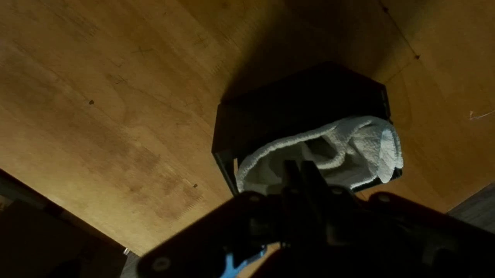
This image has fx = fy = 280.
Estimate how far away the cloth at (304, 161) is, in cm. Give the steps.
Actual size ≈ 11.8 cm
Edges: (236, 174), (399, 144)
Apparent size = √((399 − 236)² + (174 − 144)²) = 166 px
Depth = focal length × actual size / apparent size = 280 × 11.8 / 166 = 19.9 cm
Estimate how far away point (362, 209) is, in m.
0.108
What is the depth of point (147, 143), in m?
0.350
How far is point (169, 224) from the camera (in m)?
0.400
